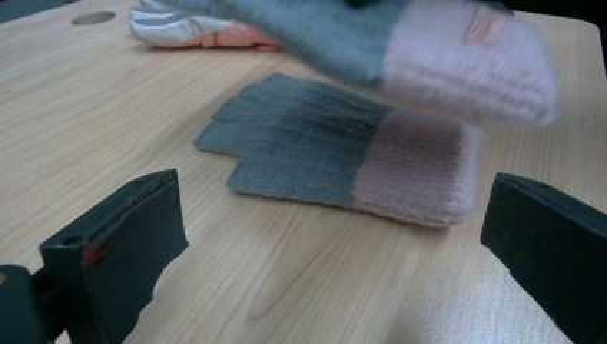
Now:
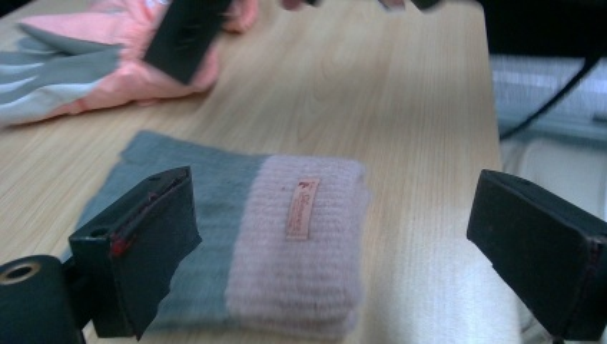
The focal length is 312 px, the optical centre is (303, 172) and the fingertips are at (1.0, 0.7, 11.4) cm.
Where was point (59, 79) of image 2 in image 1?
[204, 13]
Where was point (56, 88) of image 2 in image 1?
[201, 18]
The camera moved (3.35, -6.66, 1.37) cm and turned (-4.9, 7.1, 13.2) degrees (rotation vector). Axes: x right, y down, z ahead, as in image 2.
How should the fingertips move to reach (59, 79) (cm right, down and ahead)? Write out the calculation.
In image 1: (204, 13)
Lens distortion: small
With the camera's turn undone = (204, 13) rotated by (4.9, -7.1, -13.2) degrees = (112, 2)
Parallax in y = 2 - 79 = -77 px
Pixels from centre = 2 - 172 = -170 px
Depth = (focal length * move down - pixels from centre * move ahead) / parallax = (312 * (-6.66) - (-170) * 1.37) / (-77) = (-2077.92 - (-232.9)) / (-77) = -1845.02 / (-77) = 24.0 cm
Right of the camera: about -19.0 cm
Down from the camera: about -7.2 cm
From the fingertips = (right, down, depth) - fingertips = (-19.0, -7.2, 24.0) - (1.0, 0.7, 11.4) = (-20.0, -7.9, 12.6) cm
Would the fingertips close on that exact spot? no
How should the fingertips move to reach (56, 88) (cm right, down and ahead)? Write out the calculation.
In image 1: (201, 18)
Lens distortion: small
With the camera's turn undone = (201, 18) rotated by (4.9, -7.1, -13.2) degrees = (110, 9)
Parallax in y = 9 - 88 = -79 px
Pixels from centre = 9 - 172 = -163 px
Depth = (focal length * move down - pixels from centre * move ahead) / parallax = (312 * (-6.66) - (-163) * 1.37) / (-79) = (-2077.92 - (-223.31)) / (-79) = -1854.61 / (-79) = 23.5 cm
Right of the camera: about -18.8 cm
Down from the camera: about -6.4 cm
From the fingertips = (right, down, depth) - fingertips = (-18.8, -6.4, 23.5) - (1.0, 0.7, 11.4) = (-19.8, -7.1, 12.1) cm
Would the fingertips close on that exact spot? no
